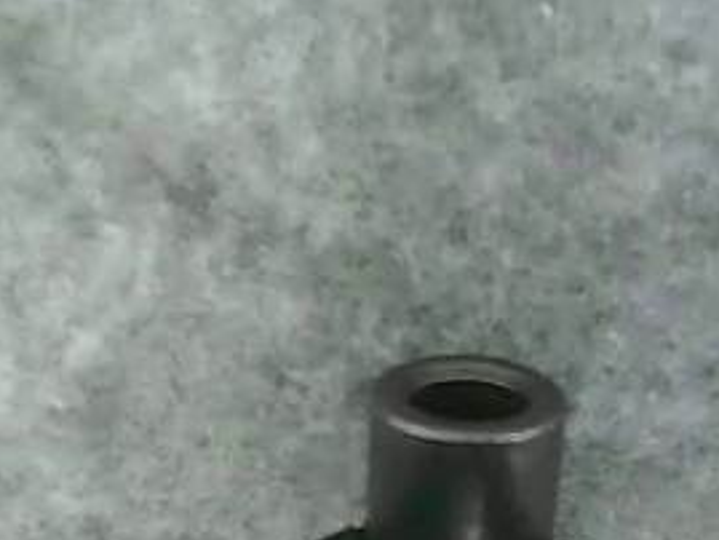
The camera is separated from the dark sleeve at pixel (458, 517) by 4.4 inches.
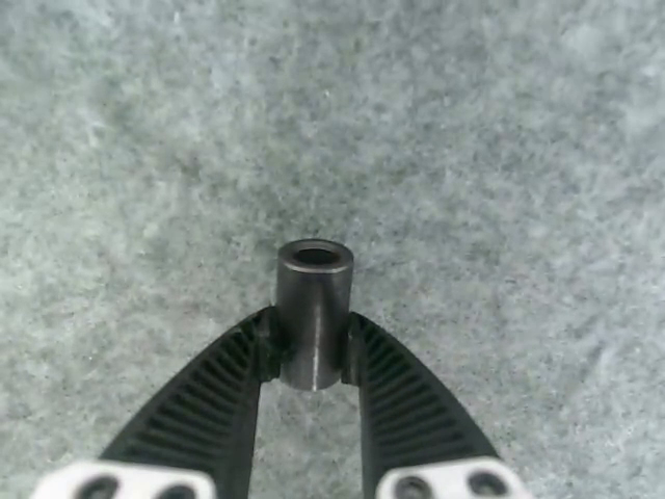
The camera is separated from the surface at (317, 31) by 4.8 inches.
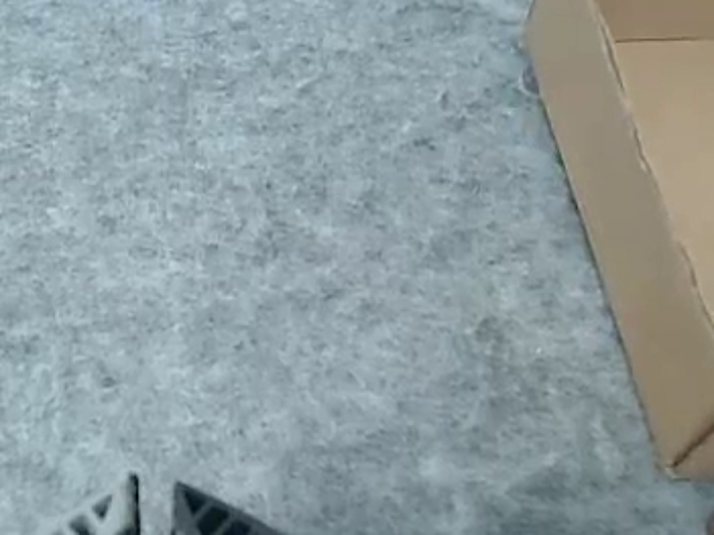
The camera is separated from the surface at (424, 302) by 8.4 inches.
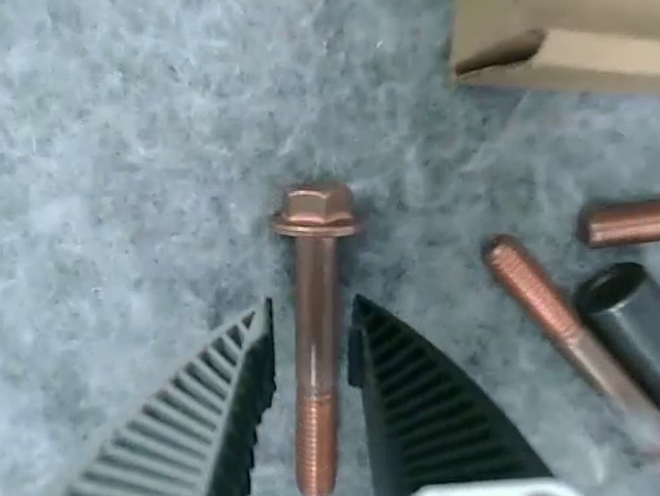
The camera is separated from the copper bolt at pixel (312, 330) by 5.0 inches.
